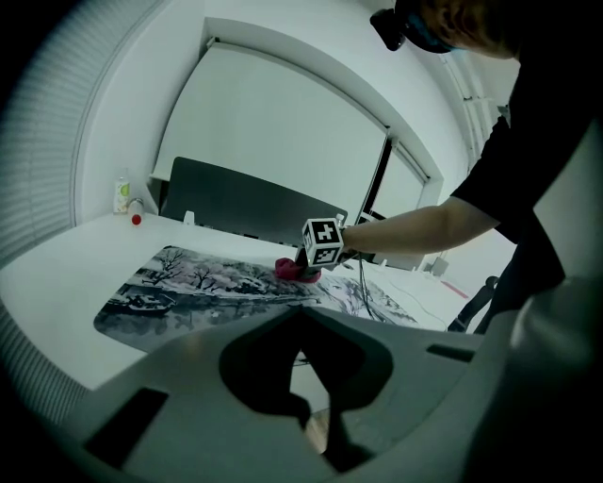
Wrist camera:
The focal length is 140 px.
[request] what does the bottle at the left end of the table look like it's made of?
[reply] plastic
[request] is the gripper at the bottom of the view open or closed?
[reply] looks open
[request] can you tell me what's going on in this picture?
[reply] a person in a dark top reaches over a white table with a black-and-white landscape mat on it, with a marker cube near their hand and a red item beneath it, seen from above a gripper.
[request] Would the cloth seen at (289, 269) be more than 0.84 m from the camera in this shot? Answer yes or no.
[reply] no
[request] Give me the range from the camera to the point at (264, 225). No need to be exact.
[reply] The depth is 0.60 m.
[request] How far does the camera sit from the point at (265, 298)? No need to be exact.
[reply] Maybe 0.30 m.
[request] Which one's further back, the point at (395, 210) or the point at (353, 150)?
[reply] Probably the point at (395, 210).
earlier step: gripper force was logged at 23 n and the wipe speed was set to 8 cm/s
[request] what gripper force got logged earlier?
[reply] 23 n
